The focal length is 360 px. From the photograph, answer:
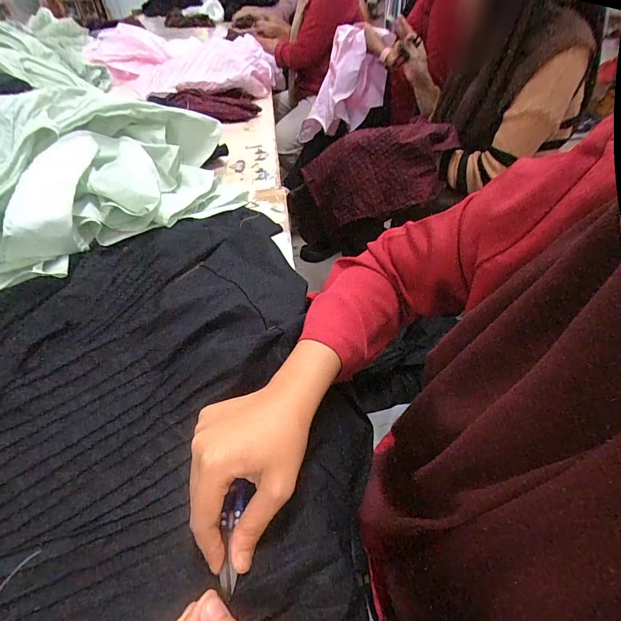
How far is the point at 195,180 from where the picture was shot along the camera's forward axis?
0.652 m

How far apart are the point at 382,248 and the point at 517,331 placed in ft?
0.576

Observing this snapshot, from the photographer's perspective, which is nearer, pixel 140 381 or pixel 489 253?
pixel 489 253

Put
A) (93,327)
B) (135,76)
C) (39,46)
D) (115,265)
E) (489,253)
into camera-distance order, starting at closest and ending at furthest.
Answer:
1. (489,253)
2. (93,327)
3. (115,265)
4. (39,46)
5. (135,76)

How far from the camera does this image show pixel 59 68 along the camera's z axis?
1.142 m

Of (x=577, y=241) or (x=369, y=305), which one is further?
(x=369, y=305)

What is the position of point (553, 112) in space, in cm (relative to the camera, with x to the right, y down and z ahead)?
(51.9, -42.3, 77.8)

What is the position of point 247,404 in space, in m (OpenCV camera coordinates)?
(-0.046, 0.070, 0.270)

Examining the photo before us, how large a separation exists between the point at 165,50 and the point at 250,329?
1.429 meters

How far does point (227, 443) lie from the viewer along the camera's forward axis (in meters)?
0.236

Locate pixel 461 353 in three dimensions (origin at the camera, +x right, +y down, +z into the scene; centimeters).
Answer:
(11.4, 3.2, 27.5)

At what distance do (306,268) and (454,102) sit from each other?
838 millimetres

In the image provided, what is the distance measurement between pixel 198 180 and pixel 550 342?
0.609 metres

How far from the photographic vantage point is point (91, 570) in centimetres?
25.0

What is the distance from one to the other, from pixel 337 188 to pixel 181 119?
0.491 m

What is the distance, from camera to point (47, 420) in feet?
1.070

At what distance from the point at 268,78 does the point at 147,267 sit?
0.950 meters

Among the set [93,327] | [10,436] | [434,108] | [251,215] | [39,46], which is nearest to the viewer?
[10,436]

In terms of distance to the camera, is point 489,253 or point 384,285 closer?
point 489,253

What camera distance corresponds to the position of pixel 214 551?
23.3 centimetres

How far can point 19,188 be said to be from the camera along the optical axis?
0.436 meters

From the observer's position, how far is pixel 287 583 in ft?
0.800

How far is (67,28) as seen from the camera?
4.189 ft
